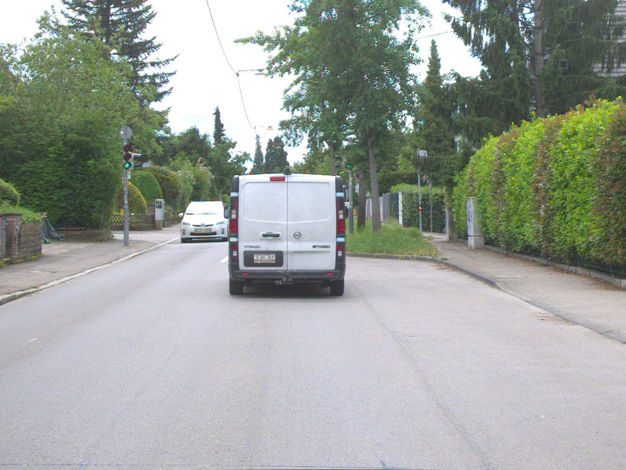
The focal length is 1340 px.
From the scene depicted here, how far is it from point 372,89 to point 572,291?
16075 millimetres

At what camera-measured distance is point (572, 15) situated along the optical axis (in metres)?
41.3

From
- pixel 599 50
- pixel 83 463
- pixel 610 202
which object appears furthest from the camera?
pixel 599 50

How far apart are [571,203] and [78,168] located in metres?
24.9

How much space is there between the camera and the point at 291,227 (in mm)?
20259

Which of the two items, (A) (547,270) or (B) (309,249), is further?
(A) (547,270)

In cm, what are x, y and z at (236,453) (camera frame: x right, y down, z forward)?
(-47, 133, 826)

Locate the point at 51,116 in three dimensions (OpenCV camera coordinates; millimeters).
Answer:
(-9368, -4213, 48182)

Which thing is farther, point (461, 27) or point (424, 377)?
point (461, 27)

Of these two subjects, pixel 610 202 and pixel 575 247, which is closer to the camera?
pixel 610 202

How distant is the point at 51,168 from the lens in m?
46.9

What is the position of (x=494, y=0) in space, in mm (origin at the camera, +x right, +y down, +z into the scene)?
(5719, -7347, 42219)

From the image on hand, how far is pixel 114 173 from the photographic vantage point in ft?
153

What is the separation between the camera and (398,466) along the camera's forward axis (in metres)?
7.84

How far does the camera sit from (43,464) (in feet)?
25.6

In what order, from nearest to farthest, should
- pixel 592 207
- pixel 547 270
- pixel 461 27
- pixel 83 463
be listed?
pixel 83 463 → pixel 592 207 → pixel 547 270 → pixel 461 27

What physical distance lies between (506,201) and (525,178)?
2473 millimetres

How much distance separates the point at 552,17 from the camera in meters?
44.3

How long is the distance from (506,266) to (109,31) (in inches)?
1962

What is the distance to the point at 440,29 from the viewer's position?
128 feet

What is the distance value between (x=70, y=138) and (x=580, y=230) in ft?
84.4

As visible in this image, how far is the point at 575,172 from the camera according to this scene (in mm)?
25501

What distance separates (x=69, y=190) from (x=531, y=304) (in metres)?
28.8
